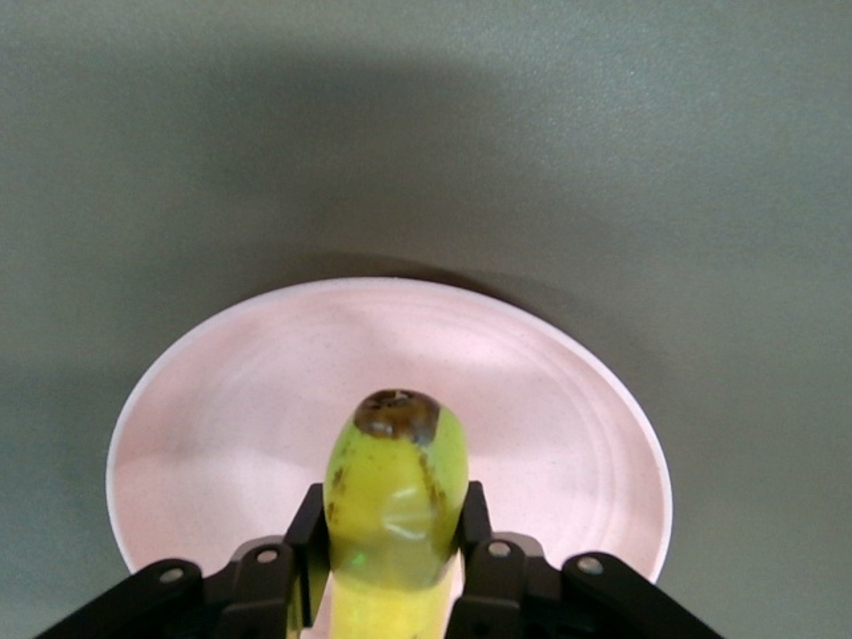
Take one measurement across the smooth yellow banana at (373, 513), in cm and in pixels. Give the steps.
Actual size ≈ 3.4 cm
Opposite edges: (325, 513), (459, 513)
Apparent size = 459 - 325 = 134 px
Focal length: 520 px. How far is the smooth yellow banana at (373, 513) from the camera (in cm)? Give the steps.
Depth = focal length · actual size / apparent size = 520 · 3.4 / 134 = 13.2 cm
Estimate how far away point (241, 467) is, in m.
0.190
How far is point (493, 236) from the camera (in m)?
0.161
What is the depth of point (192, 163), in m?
0.156
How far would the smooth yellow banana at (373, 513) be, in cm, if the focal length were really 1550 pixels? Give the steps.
Depth = focal length · actual size / apparent size = 1550 · 3.4 / 134 = 39.3 cm
